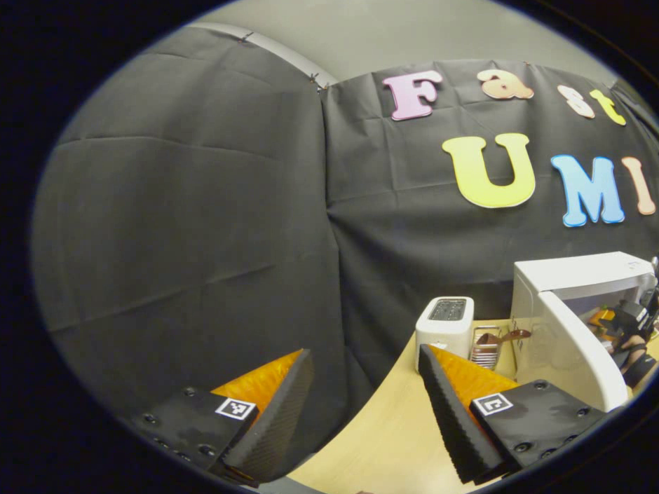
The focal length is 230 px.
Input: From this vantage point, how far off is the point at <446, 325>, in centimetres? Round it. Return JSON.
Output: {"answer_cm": 43}
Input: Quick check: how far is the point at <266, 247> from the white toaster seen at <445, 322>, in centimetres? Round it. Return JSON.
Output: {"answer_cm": 54}
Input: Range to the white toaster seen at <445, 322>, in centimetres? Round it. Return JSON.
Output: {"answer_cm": 44}
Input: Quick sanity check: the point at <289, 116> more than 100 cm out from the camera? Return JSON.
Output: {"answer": false}
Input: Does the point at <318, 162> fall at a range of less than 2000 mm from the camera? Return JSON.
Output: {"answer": true}
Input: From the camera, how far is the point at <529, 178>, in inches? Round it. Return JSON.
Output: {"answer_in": 21}
